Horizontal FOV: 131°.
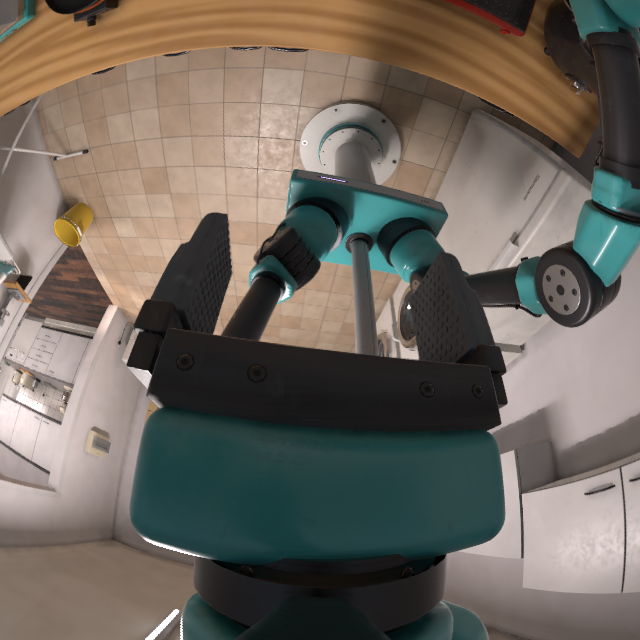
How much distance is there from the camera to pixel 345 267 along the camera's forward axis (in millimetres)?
2059

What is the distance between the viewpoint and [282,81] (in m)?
1.012

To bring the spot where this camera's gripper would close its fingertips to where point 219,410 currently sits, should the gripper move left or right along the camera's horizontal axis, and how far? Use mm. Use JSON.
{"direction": "left", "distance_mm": 27}

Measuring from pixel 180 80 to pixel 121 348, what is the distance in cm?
285.8

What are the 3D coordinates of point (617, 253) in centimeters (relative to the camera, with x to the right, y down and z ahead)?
(32.6, -7.3, 17.5)

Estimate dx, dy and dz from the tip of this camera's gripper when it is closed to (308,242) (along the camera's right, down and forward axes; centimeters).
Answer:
(-3.5, -17.0, 56.9)

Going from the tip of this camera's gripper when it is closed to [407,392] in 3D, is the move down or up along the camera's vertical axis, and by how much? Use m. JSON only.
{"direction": "down", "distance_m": 0.046}

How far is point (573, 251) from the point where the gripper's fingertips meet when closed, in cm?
32.4

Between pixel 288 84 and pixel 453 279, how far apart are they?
1.475 metres

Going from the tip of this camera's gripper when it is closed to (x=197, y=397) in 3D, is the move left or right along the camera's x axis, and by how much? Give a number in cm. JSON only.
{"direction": "left", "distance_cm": 3.2}

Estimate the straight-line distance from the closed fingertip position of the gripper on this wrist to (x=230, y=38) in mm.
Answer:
584

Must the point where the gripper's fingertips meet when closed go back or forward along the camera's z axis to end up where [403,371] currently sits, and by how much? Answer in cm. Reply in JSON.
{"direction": "back", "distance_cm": 5.8}

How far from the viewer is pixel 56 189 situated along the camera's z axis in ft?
4.274

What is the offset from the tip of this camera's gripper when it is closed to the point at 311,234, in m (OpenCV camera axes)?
(-0.027, -0.191, 0.566)

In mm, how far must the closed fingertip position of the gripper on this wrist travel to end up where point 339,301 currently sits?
2267

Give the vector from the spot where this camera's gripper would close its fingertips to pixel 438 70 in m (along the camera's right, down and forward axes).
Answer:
(0.231, -0.470, 0.237)

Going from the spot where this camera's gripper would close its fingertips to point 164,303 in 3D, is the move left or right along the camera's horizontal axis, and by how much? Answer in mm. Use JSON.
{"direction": "left", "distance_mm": 52}

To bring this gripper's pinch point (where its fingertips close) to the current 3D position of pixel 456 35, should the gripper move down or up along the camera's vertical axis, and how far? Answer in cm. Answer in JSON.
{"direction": "up", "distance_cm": 52.2}

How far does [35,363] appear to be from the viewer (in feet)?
8.010

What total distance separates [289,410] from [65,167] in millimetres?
2446
